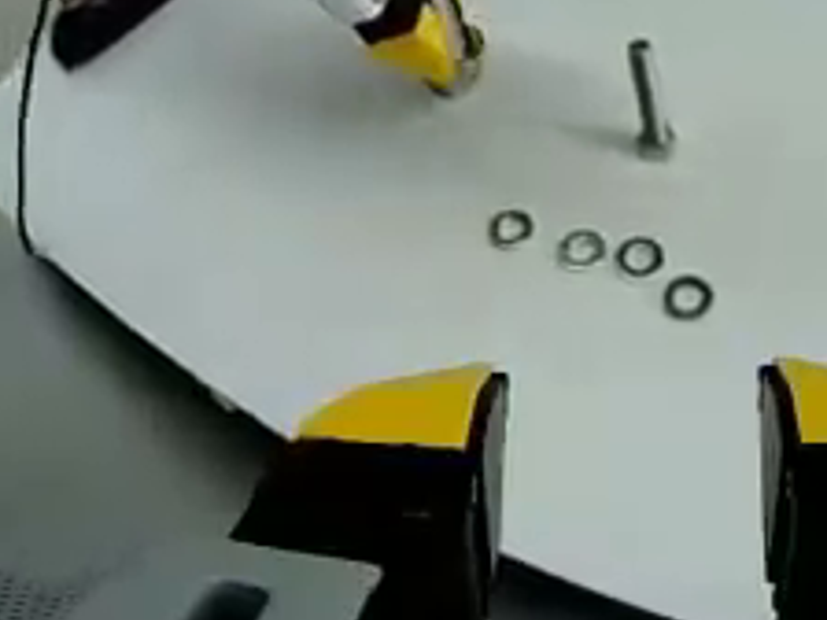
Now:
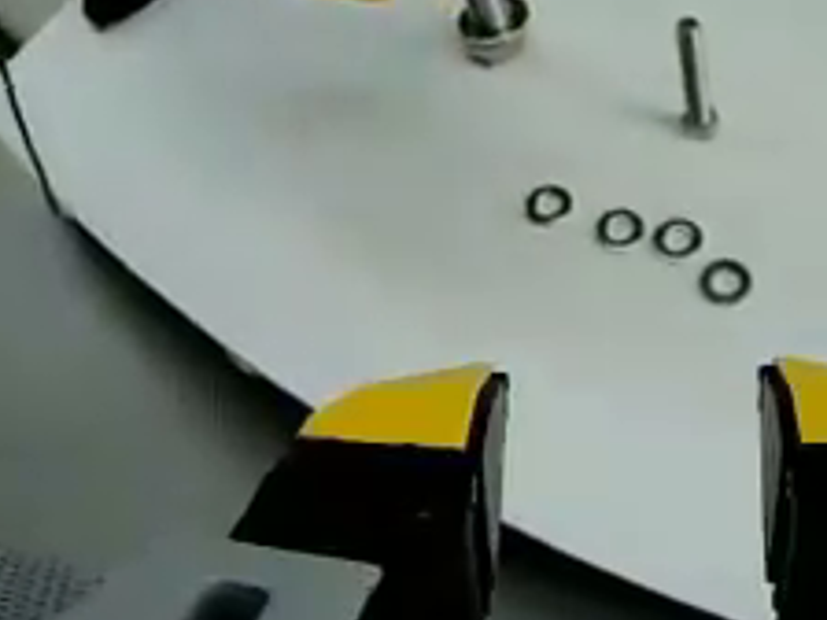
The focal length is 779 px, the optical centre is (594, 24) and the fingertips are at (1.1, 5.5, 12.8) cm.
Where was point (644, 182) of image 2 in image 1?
[605, 203]
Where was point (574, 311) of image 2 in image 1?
[538, 332]
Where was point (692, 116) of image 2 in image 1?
[648, 136]
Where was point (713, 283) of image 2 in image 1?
[676, 300]
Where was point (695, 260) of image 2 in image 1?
[658, 277]
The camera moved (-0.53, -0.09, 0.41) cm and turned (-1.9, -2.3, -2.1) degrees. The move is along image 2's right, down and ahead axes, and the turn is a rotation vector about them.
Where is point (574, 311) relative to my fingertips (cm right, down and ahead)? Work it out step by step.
In image 1: (538, 332)
Lens distortion: too large to triangulate
Depth ≈ 27.8 cm
Right of the camera ≈ -0.8 cm
Down from the camera ≈ 10.8 cm
From the fingertips = (right, down, depth) − fingertips = (-0.8, 10.8, 27.8) − (1.1, 5.5, 12.8) = (-1.9, 5.3, 15.0) cm
Would the fingertips close on that exact spot? no
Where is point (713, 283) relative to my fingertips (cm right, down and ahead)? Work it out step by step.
In image 1: (676, 300)
Lens distortion: too large to triangulate
Depth ≈ 27.7 cm
Right of the camera ≈ 4.4 cm
Down from the camera ≈ 9.7 cm
From the fingertips = (right, down, depth) − fingertips = (4.4, 9.7, 27.7) − (1.1, 5.5, 12.8) = (3.3, 4.2, 14.9) cm
Would the fingertips close on that exact spot? no
